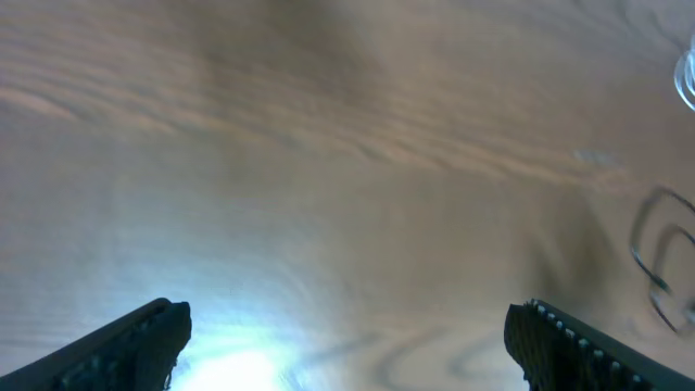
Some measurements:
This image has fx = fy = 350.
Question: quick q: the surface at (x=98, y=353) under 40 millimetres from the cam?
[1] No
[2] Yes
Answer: 1

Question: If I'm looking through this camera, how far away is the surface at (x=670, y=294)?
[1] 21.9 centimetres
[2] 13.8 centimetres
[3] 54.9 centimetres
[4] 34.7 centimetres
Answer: 3

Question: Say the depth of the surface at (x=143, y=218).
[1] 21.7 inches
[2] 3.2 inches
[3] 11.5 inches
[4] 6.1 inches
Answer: 3

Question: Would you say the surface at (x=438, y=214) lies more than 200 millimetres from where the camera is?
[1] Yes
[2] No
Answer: 1

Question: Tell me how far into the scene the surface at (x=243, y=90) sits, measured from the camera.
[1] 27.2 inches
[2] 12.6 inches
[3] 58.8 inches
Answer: 2

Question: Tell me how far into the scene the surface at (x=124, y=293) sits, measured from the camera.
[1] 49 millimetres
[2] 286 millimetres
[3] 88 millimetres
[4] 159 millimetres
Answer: 2

